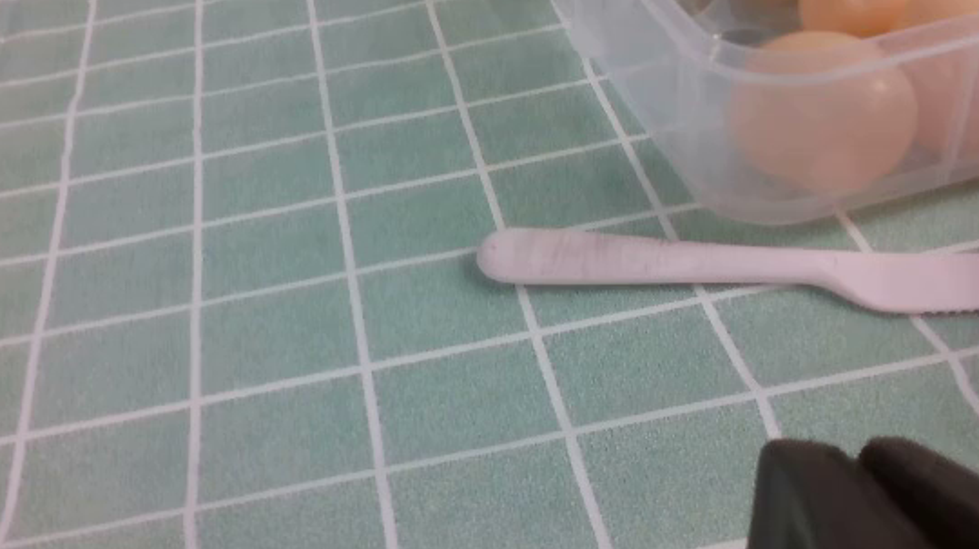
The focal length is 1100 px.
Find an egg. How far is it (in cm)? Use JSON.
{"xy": [834, 134], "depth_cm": 29.2}
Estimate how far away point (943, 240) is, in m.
0.300
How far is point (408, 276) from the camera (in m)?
0.326
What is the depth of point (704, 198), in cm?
31.7
